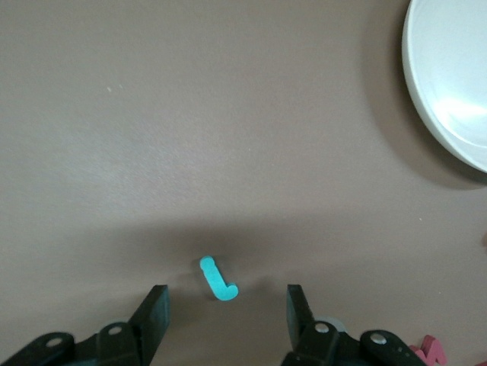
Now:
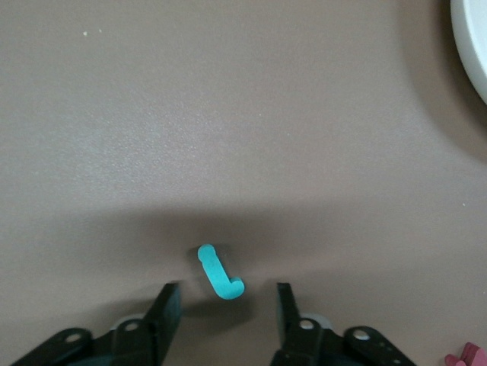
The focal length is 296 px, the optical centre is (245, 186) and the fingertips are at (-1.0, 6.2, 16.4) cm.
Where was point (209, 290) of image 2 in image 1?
[209, 293]
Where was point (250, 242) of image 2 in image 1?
[244, 253]
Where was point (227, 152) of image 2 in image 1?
[222, 180]
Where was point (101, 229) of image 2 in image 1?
[106, 243]
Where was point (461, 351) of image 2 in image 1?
[421, 341]
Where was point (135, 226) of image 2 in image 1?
[139, 241]
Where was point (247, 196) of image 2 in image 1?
[240, 216]
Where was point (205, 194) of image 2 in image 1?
[205, 214]
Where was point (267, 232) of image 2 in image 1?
[258, 245]
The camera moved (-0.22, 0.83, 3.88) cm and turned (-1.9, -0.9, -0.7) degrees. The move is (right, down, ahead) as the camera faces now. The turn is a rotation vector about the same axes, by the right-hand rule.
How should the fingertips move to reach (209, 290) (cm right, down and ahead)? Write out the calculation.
Same point in image 1: (209, 293)
Lens distortion: small
Corrected for the turn = (209, 293) rotated by (1.9, 0.9, 0.7) degrees = (213, 281)
Disparity in y = 281 - 290 = -9 px, too small to triangulate
Depth by eye ≈ 16.5 cm
Right of the camera = (x - centre x) * depth / focal length = (209 - 245) * 16.5 / 296 = -2.0 cm
Down from the camera = (y - centre y) * depth / focal length = (290 - 186) * 16.5 / 296 = 5.8 cm
From the fingertips = (right, down, depth) - fingertips = (-2.0, 5.8, 16.5) - (-1.0, 6.2, 16.4) = (-1.0, -0.4, 0.1) cm
If I closed now, would that point be between the fingertips? yes
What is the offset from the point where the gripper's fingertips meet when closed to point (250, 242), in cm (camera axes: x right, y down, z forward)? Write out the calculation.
Same point in image 1: (244, 253)
Lens distortion: small
Corrected for the turn = (244, 253) rotated by (1.9, 0.9, 0.7) degrees = (248, 243)
Disparity in x = 248 - 250 = -2 px, too small to triangulate
Depth by eye ≈ 17.0 cm
Right of the camera = (x - centre x) * depth / focal length = (250 - 245) * 17.0 / 296 = 0.3 cm
Down from the camera = (y - centre y) * depth / focal length = (242 - 186) * 17.0 / 296 = 3.2 cm
From the fingertips = (right, down, depth) - fingertips = (0.3, 3.2, 17.0) - (-1.0, 6.2, 16.4) = (1.3, -3.0, 0.6) cm
If I closed now, would that point be between the fingertips? no
